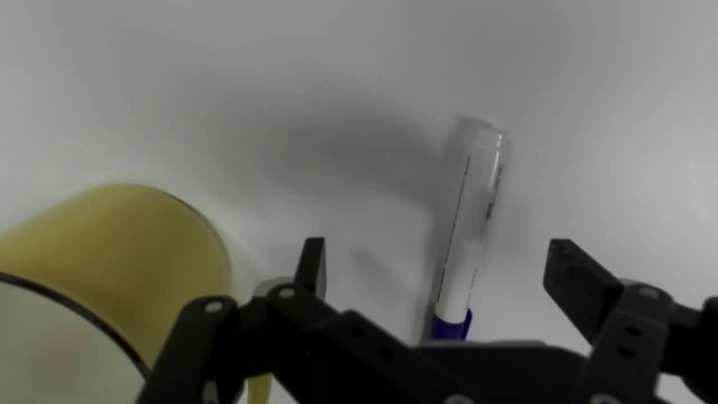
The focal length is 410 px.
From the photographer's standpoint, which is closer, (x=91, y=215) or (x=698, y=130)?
(x=91, y=215)

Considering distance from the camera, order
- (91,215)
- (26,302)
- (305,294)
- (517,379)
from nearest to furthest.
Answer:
(517,379)
(305,294)
(91,215)
(26,302)

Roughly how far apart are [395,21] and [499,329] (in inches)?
6.54

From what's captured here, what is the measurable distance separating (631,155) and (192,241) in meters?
0.199

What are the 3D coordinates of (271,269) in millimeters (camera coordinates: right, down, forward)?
(-45, 33, 210)

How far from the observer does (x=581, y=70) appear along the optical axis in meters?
0.172

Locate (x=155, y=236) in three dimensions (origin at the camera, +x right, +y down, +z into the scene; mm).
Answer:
(-81, 13, 162)

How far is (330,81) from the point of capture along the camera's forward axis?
17.3 cm

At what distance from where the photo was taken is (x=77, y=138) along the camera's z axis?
183 mm

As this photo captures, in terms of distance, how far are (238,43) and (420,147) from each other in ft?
0.289

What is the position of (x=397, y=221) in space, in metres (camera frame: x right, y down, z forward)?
(0.018, 0.008, 0.199)

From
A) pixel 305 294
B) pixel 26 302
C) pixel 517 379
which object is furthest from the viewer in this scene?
pixel 26 302

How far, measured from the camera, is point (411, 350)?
86 millimetres

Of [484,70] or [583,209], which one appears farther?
[583,209]

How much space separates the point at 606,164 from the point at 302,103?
0.140m

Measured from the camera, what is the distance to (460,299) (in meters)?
0.200

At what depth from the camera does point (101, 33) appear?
16.6 centimetres

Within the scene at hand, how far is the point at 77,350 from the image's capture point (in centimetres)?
19.1

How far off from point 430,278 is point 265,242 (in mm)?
86

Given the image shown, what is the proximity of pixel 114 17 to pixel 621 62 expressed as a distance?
0.207 m

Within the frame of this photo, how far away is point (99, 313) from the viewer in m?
0.118

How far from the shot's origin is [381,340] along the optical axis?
89 millimetres

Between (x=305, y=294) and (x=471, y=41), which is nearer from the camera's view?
(x=305, y=294)
